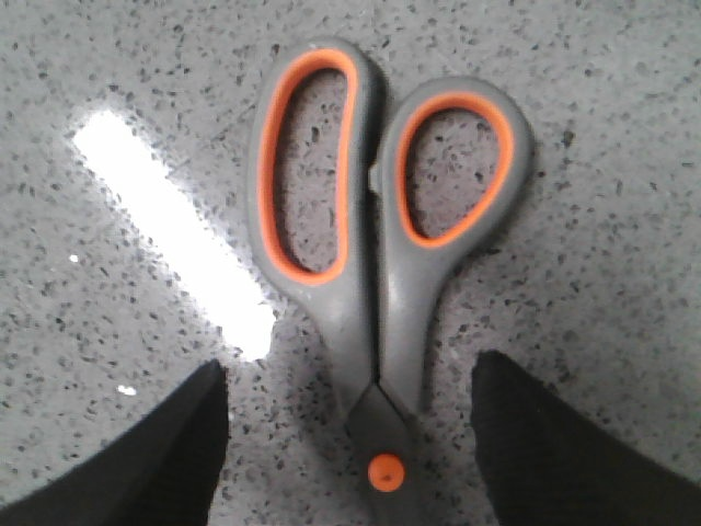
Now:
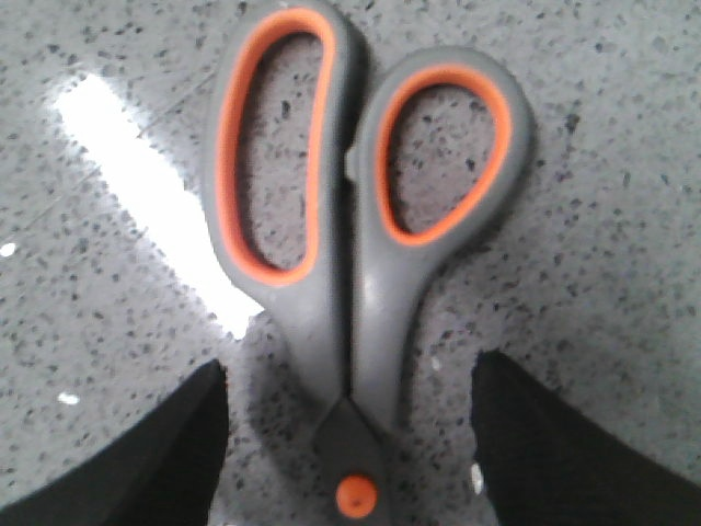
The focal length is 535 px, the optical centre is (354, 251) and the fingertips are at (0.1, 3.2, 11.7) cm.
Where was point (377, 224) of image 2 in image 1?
[398, 229]
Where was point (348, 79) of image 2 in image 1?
[369, 106]
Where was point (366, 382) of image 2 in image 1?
[393, 370]
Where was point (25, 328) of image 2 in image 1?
[89, 328]
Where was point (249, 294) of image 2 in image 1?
[287, 293]
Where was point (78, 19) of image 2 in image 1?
[134, 62]
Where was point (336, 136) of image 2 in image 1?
[361, 155]
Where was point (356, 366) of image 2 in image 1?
[383, 356]
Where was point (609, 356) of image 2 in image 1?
[611, 345]
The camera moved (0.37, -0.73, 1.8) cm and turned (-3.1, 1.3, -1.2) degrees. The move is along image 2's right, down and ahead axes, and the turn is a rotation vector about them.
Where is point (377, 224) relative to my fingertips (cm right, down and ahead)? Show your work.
Same point in image 1: (398, 229)
Lens distortion: small
Without the rotation = (398, 229) rotated by (3.1, -1.3, 1.2) degrees = (387, 201)
Disparity in y = 201 − 224 = -23 px
Pixels from centre = 201 − 251 = -50 px
Depth = (focal length × move down − pixels from centre × move ahead) / disparity = (535 × (-0.73) − (-50) × 1.8) / (-23) = (-390.55 − (-90)) / (-23) = -300.55 / (-23) = 13.1 cm
Right of the camera = (x − centre x) × depth / focal length = (377 − 354) × 13.1 / 535 = 0.6 cm
Down from the camera = (y − centre y) × depth / focal length = (224 − 251) × 13.1 / 535 = -0.7 cm
Offset = (right, down, depth) − fingertips = (0.6, -0.7, 13.1) − (0.1, 3.2, 11.7) = (0.5, -3.9, 1.4) cm
Would the fingertips close on that exact spot? no
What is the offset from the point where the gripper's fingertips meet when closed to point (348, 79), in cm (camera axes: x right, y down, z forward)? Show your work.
Same point in image 1: (369, 106)
Lens distortion: small, but the point shifts too little to triangulate reliably
Depth by eye ≈ 13.0 cm
Right of the camera = (x − centre x) × depth / focal length = (348 − 354) × 13.0 / 535 = -0.1 cm
Down from the camera = (y − centre y) × depth / focal length = (79 − 251) × 13.0 / 535 = -4.2 cm
Offset = (right, down, depth) − fingertips = (-0.1, -4.2, 13.0) − (0.1, 3.2, 11.7) = (-0.2, -7.4, 1.3) cm
Would the fingertips close on that exact spot? no
